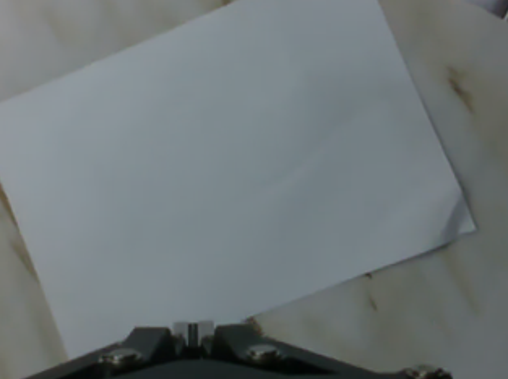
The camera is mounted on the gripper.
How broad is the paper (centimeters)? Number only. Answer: 20.6
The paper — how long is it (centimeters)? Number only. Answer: 29.3
